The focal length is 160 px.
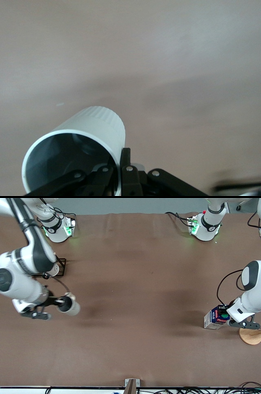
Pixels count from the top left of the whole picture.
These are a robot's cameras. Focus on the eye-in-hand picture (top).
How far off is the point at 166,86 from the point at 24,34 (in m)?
0.340

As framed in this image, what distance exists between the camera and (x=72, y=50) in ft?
1.155

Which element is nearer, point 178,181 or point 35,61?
point 178,181

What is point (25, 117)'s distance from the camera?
402mm

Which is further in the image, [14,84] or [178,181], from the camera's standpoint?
[14,84]

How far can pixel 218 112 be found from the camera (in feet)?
1.194

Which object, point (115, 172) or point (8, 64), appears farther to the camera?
point (8, 64)

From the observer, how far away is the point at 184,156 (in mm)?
396

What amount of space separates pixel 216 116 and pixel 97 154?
0.951ft

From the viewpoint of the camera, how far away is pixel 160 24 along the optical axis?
33.1 centimetres

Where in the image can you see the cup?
[81,134]

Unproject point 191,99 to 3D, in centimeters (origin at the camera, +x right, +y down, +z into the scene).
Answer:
(13.8, 0.3, 36.2)

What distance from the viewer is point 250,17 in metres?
0.315

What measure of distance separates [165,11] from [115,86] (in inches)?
7.51

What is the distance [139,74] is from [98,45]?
11.4 centimetres

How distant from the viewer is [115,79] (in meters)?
0.366

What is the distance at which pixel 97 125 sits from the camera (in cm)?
14.7

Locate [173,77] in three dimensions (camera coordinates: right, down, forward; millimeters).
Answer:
(95, -49, 354)
